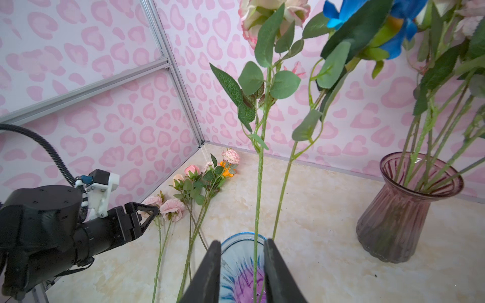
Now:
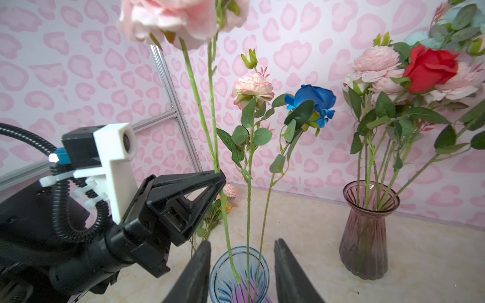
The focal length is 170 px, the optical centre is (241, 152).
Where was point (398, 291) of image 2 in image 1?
[423, 276]
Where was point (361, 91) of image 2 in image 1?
[441, 15]
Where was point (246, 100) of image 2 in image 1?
[262, 22]
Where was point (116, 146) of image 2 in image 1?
moved
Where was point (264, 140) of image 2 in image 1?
[286, 91]
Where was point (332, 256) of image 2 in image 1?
[347, 233]
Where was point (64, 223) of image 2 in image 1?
moved
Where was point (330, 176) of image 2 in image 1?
[350, 143]
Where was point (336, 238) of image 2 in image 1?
[351, 214]
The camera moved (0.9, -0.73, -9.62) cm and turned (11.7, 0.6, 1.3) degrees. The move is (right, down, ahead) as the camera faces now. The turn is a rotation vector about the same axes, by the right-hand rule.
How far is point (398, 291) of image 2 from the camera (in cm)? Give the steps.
Same point in image 1: (423, 276)
Lens distortion: small, but non-square pixels can throw off triangulation
Estimated depth ≈ 38.3 cm
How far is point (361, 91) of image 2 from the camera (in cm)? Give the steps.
Same point in image 1: (441, 15)
Lens distortion: small, but non-square pixels can throw off triangulation
Estimated depth ≈ 36.9 cm
